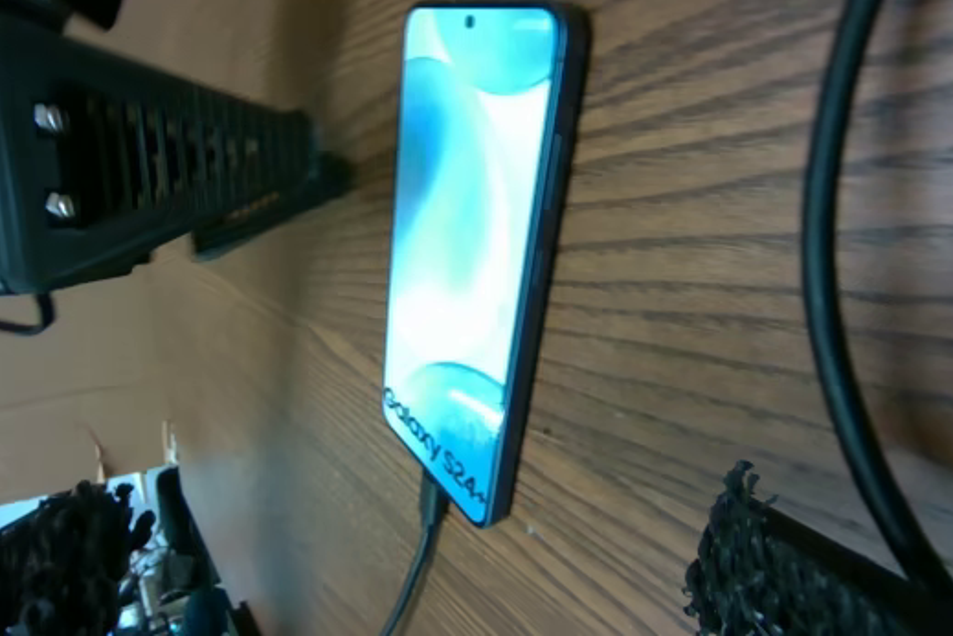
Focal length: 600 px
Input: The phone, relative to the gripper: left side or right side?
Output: right
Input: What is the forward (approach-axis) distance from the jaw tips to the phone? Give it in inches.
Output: 3.9
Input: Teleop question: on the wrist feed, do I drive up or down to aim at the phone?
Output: up
